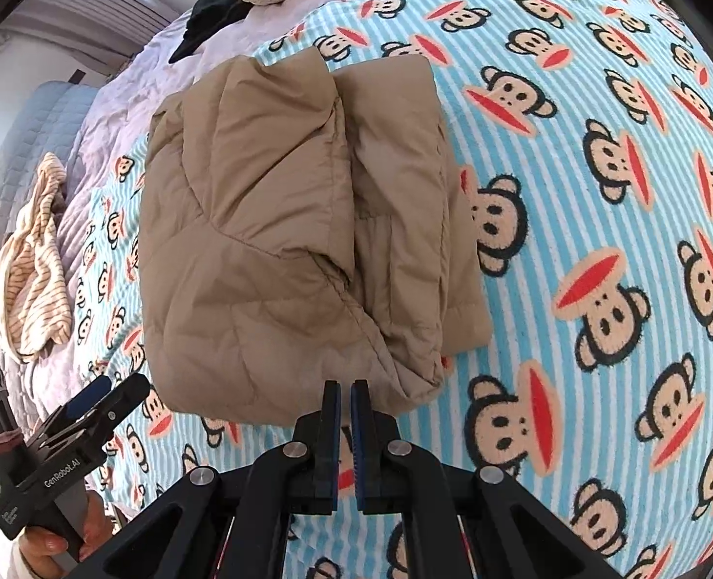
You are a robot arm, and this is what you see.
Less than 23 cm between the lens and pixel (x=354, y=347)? Yes
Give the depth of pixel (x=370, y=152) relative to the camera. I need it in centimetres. About 16.1 cm
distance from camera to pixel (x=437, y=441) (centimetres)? About 18.6 cm
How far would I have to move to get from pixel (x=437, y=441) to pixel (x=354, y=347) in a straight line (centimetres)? About 10.6 cm
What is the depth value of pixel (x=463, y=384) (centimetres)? About 18.9 cm
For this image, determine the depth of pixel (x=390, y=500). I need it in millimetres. About 57 mm
